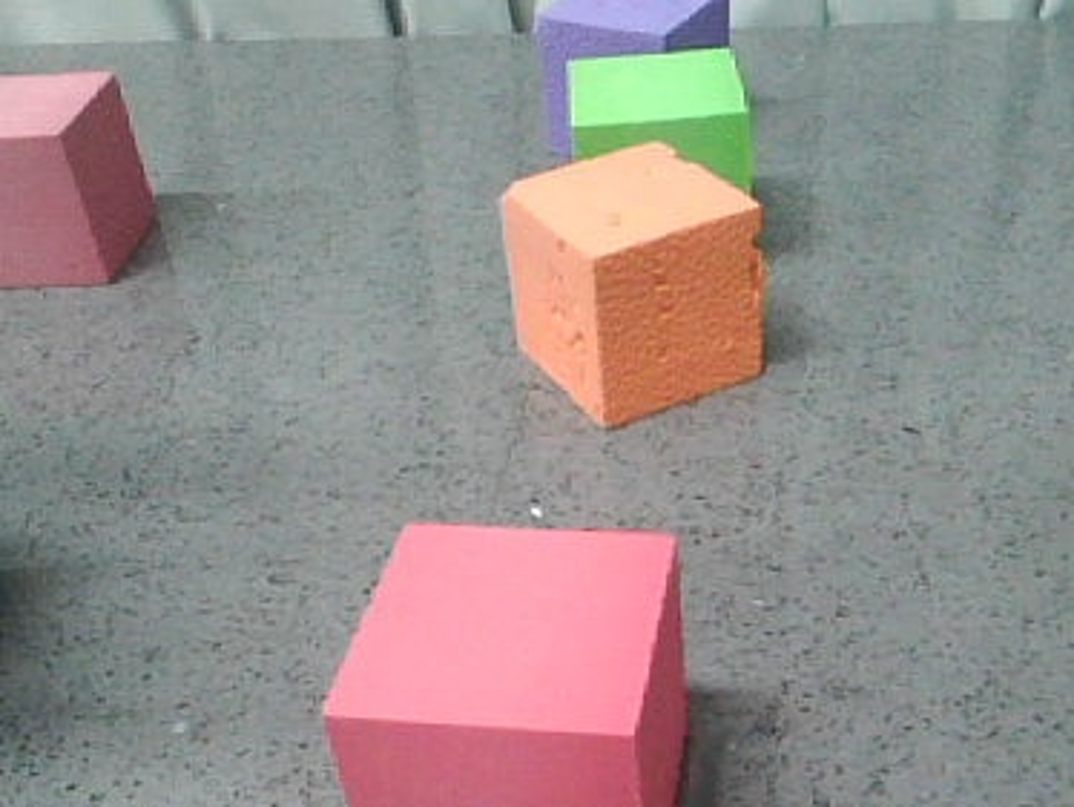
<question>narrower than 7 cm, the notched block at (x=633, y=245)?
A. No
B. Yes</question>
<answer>A</answer>
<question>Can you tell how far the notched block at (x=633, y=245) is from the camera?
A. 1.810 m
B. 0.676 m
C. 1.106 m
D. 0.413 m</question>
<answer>D</answer>
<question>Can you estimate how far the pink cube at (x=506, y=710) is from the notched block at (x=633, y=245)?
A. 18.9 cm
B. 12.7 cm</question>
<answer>A</answer>
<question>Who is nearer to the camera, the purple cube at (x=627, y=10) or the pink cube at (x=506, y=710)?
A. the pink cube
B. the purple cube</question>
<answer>A</answer>
